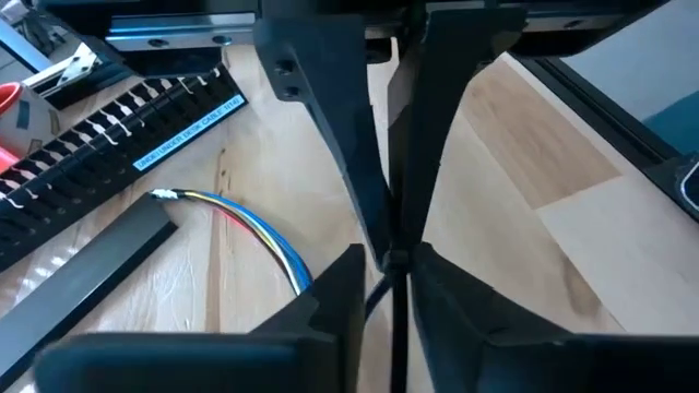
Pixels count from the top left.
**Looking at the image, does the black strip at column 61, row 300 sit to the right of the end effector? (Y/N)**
N

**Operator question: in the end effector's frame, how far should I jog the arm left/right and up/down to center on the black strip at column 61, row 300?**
207 mm left, 90 mm down

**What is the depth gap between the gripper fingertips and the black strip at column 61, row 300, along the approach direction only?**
102 mm

